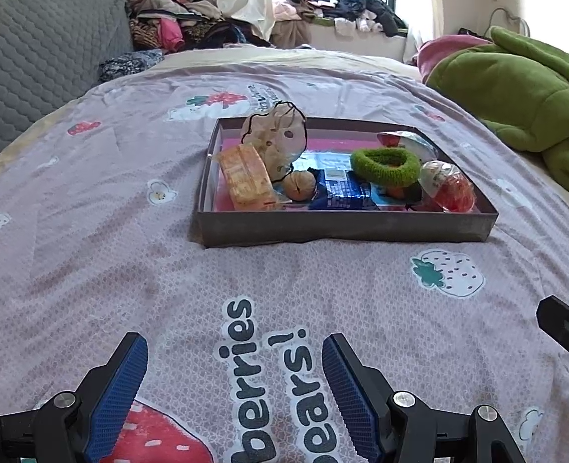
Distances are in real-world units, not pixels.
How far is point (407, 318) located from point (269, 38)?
261.8 centimetres

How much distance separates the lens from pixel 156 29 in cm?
136.4

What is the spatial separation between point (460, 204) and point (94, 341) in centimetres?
32.7

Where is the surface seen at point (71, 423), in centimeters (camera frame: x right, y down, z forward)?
(-5.3, 4.9, 5.2)

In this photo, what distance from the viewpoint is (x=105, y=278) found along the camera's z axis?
0.195 m

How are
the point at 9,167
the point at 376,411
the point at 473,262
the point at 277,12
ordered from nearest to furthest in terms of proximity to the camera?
the point at 376,411 → the point at 473,262 → the point at 9,167 → the point at 277,12

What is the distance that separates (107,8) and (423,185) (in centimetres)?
157.4

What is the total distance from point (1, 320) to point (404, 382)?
0.922 ft

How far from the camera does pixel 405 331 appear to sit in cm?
18.1

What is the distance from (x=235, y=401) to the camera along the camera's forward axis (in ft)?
0.473

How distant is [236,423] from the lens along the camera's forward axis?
0.437 ft

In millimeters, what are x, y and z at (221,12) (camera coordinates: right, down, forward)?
(-387, -1635, 1812)

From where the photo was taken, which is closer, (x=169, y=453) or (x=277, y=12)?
(x=169, y=453)

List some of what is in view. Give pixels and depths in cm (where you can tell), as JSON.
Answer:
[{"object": "tan animal-shaped bag", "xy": [276, 135], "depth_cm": 31.4}, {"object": "orange snack pack", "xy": [245, 178], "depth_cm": 26.8}, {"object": "small round nut", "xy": [298, 185], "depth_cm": 28.6}, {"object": "green hair tie", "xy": [383, 164]}, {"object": "bedspread", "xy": [43, 264], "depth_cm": 20.0}, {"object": "blue wrapper", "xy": [339, 189], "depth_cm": 27.8}]

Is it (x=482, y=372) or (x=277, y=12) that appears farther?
(x=277, y=12)

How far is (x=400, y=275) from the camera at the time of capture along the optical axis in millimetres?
224

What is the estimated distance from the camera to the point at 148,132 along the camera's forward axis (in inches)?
16.78

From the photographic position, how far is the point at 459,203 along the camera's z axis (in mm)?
266
